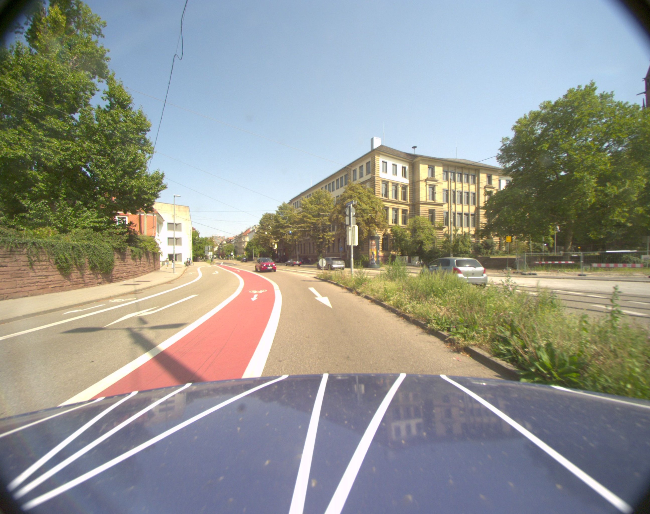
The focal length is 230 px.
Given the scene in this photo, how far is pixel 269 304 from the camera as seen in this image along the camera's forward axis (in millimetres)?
8570

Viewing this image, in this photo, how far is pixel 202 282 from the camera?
1740 centimetres

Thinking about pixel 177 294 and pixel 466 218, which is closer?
pixel 177 294

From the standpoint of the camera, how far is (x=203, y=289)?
1312cm

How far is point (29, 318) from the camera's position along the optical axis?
7.09 metres

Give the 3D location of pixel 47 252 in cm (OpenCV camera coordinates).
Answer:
(-1247, -33, 1020)

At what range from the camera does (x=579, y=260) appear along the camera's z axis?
2915 cm

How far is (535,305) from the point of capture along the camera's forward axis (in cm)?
489

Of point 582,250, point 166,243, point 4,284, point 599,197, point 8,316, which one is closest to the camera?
point 8,316

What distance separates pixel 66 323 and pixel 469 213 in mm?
54520

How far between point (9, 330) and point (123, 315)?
2354mm

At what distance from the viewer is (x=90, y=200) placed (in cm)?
1774

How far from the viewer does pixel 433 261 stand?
32166mm

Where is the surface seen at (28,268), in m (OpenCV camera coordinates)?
(-12.63, 0.37, 9.69)

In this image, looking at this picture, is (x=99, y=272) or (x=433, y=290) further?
(x=99, y=272)

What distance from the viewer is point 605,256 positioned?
27663 mm

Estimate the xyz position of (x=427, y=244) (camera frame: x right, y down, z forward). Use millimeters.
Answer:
(14820, -2266, 33350)

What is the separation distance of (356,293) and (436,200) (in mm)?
39741

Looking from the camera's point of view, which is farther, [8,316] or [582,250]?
[582,250]

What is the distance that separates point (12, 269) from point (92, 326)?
6.87 meters

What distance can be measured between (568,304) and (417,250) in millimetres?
28897

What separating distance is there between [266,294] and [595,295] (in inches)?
561

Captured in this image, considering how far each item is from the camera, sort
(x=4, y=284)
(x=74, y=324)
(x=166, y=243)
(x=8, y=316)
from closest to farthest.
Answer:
(x=74, y=324) → (x=8, y=316) → (x=4, y=284) → (x=166, y=243)
